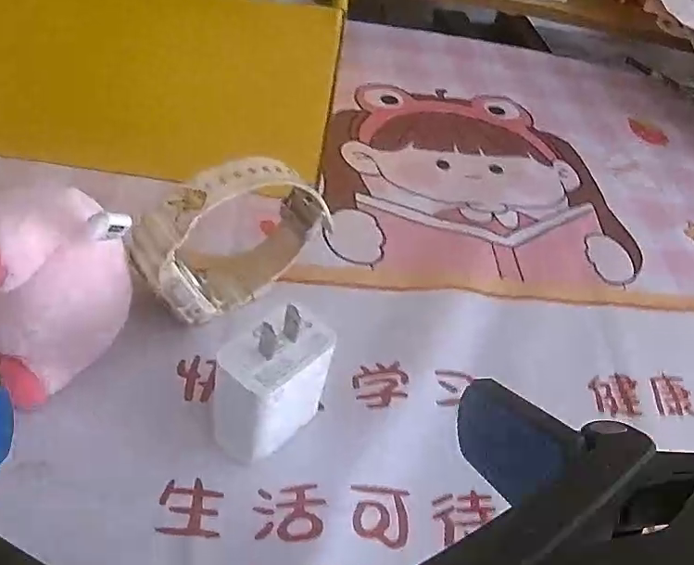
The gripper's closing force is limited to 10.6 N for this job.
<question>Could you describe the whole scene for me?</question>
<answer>A cream wristwatch, a white plug-in charger and a pink plush toy sit on a pale cloth or mat printed with red Chinese characters and a cartoon girl reading a book. A yellow, flat-sided object is at the upper left. Part of a dark gripper reaches in from the lower right.</answer>
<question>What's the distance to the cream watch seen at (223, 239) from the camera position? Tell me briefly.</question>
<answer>It's 14.1 in away.</answer>
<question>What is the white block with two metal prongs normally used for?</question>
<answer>It plugs into a wall socket to charge electronic devices.</answer>
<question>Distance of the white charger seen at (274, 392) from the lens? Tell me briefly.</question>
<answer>It's roughly 9.3 in from the lens.</answer>
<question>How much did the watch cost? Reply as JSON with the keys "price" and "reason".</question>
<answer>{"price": null, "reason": "The photo does not show what the watch cost."}</answer>
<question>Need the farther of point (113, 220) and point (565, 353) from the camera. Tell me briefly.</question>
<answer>That's point (565, 353).</answer>
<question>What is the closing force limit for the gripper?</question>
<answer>10.6 N</answer>
